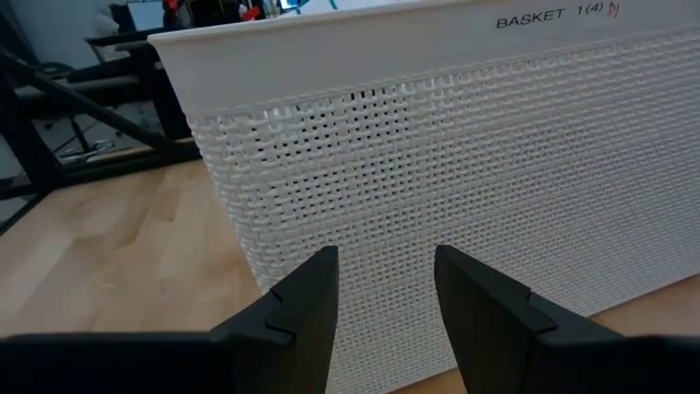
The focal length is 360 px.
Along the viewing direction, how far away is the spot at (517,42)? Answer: 14.3 cm
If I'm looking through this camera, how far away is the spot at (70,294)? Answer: 35.2 cm
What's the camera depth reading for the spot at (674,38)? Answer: 16.2 cm
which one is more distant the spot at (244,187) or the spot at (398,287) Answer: the spot at (398,287)
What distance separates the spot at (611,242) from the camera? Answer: 21.4 cm
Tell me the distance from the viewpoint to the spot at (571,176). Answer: 18.2 cm
